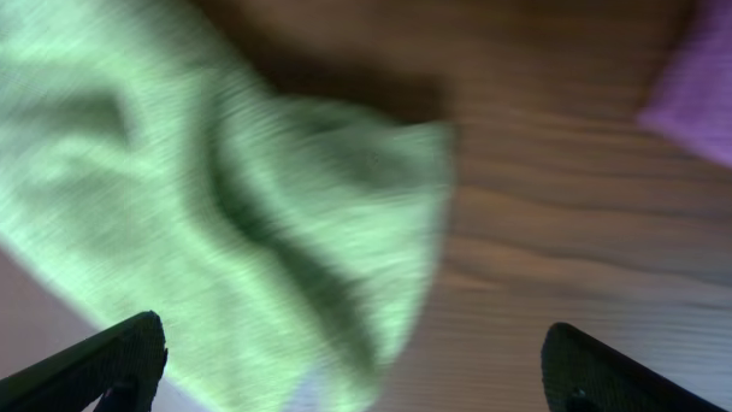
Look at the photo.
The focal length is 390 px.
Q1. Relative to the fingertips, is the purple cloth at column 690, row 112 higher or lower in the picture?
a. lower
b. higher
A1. b

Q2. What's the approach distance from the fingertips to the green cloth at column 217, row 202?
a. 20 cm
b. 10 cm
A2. b

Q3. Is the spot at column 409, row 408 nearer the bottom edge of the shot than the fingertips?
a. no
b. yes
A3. b

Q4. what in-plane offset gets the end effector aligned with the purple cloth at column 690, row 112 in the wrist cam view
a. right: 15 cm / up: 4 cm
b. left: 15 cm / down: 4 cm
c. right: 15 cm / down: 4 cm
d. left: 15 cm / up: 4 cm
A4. a

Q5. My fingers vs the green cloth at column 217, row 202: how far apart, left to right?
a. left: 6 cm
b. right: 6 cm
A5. a

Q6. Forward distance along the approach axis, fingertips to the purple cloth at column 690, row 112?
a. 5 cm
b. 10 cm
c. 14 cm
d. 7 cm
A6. b

